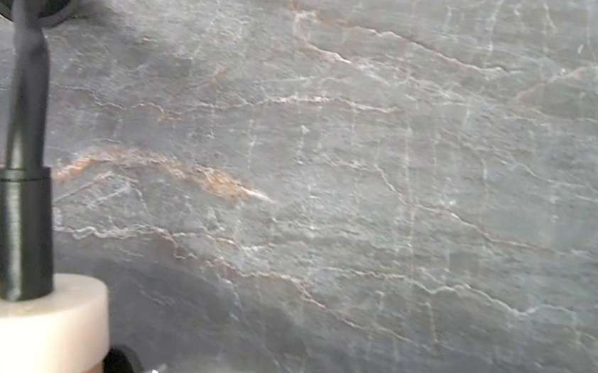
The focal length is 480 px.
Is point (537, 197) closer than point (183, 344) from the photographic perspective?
No

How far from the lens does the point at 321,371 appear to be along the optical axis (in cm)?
18.6

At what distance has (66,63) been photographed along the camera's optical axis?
26.2 cm

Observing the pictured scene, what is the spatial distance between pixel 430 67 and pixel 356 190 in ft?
0.230

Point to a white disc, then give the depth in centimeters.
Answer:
(19, 339), 11.3 centimeters

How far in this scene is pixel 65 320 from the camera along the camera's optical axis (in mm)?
120

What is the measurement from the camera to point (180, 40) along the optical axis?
0.858ft

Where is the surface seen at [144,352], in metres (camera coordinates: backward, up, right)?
(-0.189, -0.062, -0.063)

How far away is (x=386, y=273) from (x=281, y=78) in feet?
0.335

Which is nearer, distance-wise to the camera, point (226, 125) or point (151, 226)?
point (151, 226)

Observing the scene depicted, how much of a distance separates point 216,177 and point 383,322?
89 mm

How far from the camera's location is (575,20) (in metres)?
0.249

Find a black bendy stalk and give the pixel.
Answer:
(26, 111)

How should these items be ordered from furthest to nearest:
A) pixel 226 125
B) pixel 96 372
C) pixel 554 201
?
pixel 226 125
pixel 554 201
pixel 96 372

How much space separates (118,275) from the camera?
203 millimetres

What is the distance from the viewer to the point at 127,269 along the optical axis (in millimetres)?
204

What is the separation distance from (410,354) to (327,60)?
0.131m

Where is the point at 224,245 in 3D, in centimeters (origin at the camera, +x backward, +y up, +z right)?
(-20.7, -2.4, -3.4)

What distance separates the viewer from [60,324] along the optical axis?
119 millimetres
